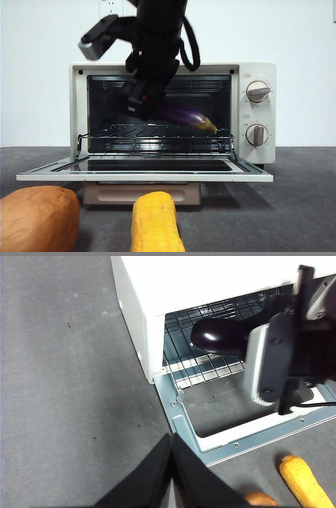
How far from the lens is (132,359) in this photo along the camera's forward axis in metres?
0.475

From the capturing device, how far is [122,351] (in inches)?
18.95

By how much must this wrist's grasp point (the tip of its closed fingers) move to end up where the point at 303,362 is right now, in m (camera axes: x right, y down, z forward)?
(0.112, -0.046, 0.083)

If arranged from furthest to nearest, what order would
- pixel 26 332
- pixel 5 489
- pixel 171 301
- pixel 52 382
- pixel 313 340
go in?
pixel 26 332 > pixel 52 382 > pixel 5 489 > pixel 171 301 > pixel 313 340

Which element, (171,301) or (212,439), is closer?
(171,301)

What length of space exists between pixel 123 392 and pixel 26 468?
19.0cm

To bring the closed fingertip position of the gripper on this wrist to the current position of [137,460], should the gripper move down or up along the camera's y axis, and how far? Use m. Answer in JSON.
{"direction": "down", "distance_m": 0.097}

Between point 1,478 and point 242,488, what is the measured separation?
1.212ft

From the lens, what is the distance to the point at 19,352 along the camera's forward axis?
464mm

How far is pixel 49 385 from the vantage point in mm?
437

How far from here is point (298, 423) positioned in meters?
0.382

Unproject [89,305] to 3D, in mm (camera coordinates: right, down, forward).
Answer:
(-184, -171, 533)

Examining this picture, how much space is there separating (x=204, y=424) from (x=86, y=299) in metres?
0.382

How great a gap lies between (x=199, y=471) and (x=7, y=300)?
61.5cm

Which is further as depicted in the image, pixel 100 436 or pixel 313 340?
pixel 100 436

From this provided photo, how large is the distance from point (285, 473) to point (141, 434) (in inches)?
9.25

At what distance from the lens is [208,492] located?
0.069m

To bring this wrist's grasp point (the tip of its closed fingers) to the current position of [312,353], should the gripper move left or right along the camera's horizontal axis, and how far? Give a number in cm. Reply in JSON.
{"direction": "right", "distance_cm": 11.8}

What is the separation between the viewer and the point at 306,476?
35.3 centimetres

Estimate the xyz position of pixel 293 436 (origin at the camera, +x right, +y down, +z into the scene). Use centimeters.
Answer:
(21.2, 9.5, 41.8)

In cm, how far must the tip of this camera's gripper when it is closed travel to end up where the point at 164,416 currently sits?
30.2

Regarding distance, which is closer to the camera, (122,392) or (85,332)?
(122,392)

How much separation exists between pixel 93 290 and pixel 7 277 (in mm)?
205

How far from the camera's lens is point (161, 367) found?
0.394m

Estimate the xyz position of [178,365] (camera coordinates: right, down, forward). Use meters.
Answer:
(0.012, -0.029, 0.411)

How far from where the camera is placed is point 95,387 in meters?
0.441

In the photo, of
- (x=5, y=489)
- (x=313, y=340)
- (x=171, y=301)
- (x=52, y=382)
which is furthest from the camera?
(x=52, y=382)
